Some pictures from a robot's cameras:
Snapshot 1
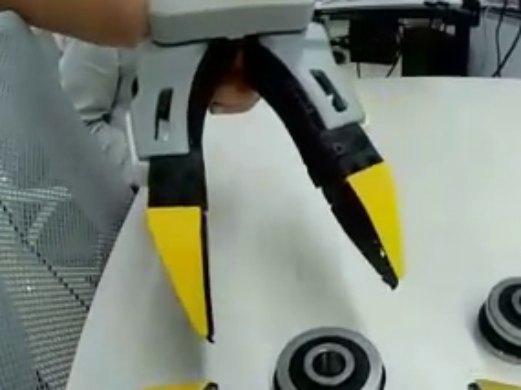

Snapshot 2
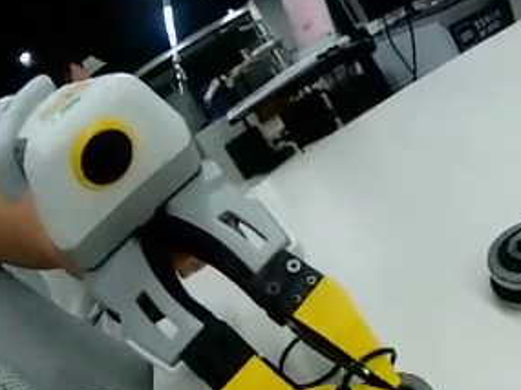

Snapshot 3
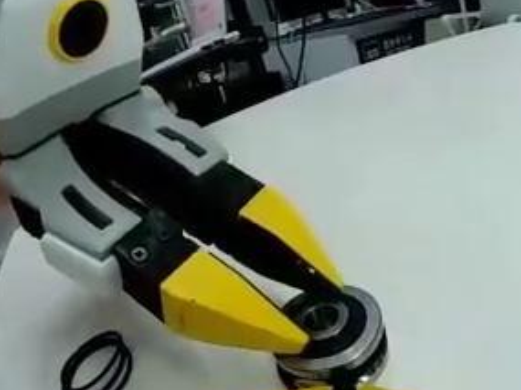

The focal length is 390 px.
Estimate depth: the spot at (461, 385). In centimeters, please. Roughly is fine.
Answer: 10 cm
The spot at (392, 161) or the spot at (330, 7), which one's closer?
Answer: the spot at (392, 161)
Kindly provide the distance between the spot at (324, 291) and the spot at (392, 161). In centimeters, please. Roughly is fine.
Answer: 16 cm
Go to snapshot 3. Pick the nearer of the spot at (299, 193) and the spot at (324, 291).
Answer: the spot at (324, 291)
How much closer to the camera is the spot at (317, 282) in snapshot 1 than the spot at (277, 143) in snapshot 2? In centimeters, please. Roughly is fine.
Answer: 390 cm
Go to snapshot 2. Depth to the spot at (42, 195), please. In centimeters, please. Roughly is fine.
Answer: 14 cm
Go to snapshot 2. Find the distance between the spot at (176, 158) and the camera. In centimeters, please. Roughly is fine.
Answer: 17 cm
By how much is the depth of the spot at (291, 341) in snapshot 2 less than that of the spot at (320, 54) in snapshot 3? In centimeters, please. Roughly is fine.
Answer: 189 cm
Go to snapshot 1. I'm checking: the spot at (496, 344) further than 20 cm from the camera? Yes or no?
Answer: no
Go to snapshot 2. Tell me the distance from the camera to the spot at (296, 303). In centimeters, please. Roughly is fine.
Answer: 14 cm
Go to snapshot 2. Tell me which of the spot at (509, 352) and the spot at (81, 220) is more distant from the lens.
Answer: the spot at (81, 220)
